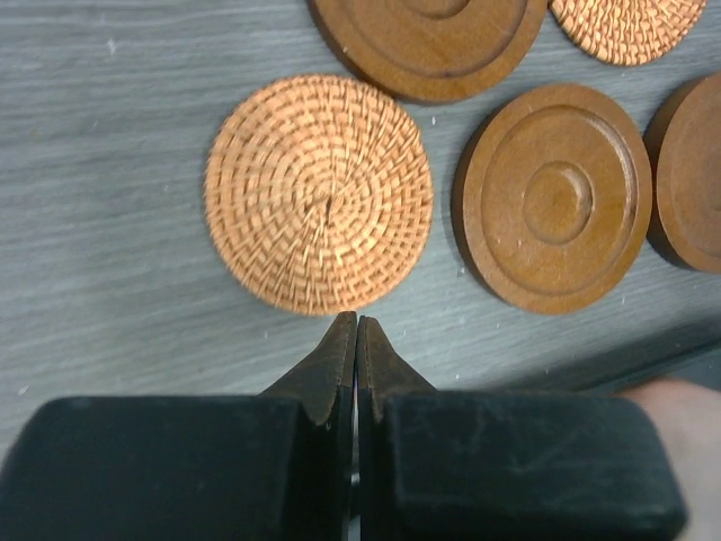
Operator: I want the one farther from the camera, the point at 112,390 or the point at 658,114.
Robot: point at 658,114
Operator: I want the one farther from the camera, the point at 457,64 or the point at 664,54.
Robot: point at 664,54
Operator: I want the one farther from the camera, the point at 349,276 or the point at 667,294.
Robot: point at 667,294
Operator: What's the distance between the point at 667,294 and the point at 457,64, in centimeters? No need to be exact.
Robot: 18
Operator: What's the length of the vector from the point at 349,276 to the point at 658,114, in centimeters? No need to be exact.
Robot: 18
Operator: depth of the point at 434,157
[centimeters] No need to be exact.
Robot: 20
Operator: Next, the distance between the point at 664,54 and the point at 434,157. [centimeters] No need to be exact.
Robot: 14
